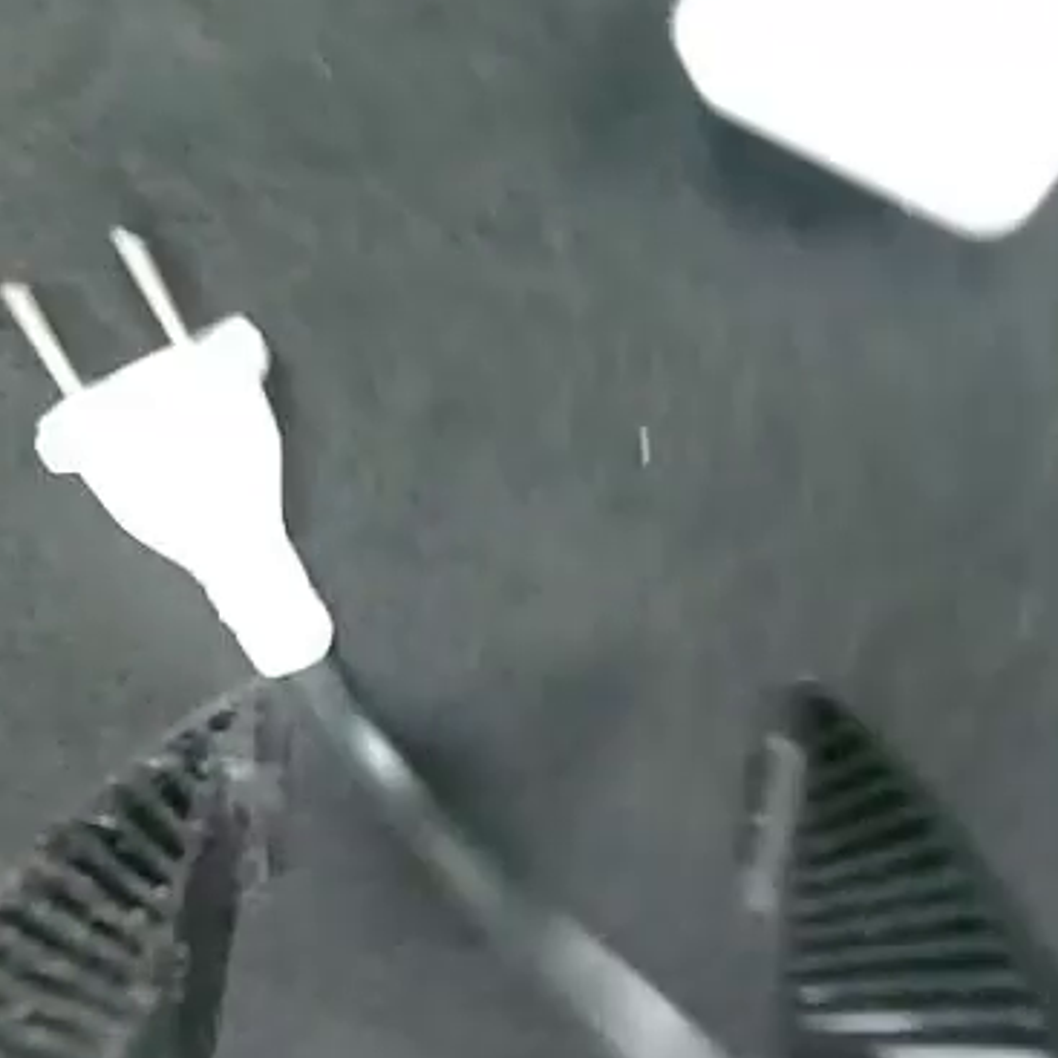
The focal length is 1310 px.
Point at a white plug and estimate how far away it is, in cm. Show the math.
Pixel: (168, 439)
Opposite edges: (85, 480), (279, 434)
Size in pixels = sqrt((279 - 85)^2 + (480 - 434)^2) = 199 px
Physical size ≈ 2.4 cm
Distance from the camera = focal length * physical size / size in pixels = 1310 * 2.4 / 199 = 15.8 cm
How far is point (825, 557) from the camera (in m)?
0.148
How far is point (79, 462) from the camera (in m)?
0.151
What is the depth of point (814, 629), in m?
0.152
